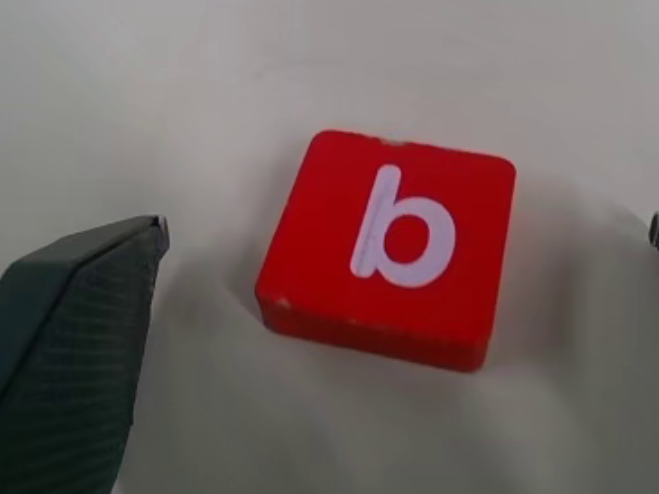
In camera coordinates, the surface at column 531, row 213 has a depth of 0.111 meters.
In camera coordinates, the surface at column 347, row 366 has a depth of 0.101 meters.
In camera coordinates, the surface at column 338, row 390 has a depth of 0.100 meters.
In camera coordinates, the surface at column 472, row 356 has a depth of 0.093 meters.
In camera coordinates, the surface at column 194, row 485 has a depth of 0.094 meters.
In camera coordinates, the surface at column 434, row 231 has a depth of 0.097 meters.
